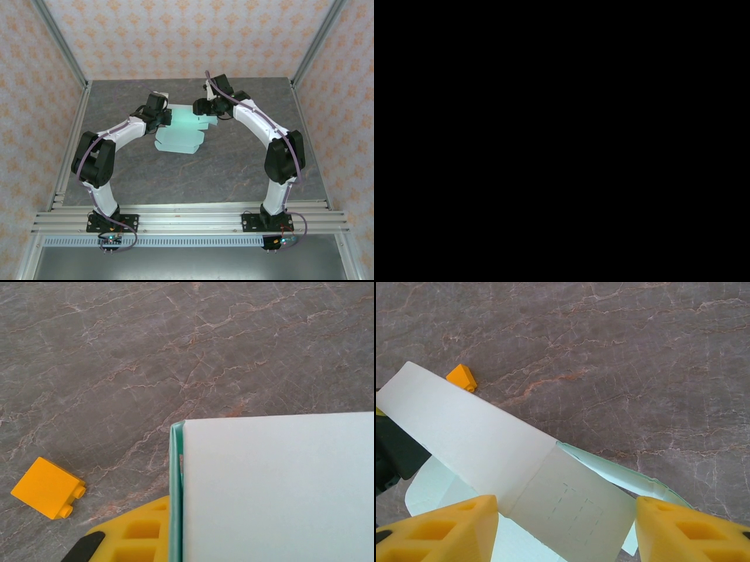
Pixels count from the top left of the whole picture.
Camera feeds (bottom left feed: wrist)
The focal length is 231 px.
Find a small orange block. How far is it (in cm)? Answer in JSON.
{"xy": [48, 487], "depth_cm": 17.0}
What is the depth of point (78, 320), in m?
0.239
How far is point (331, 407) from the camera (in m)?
0.231
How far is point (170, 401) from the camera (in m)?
0.218
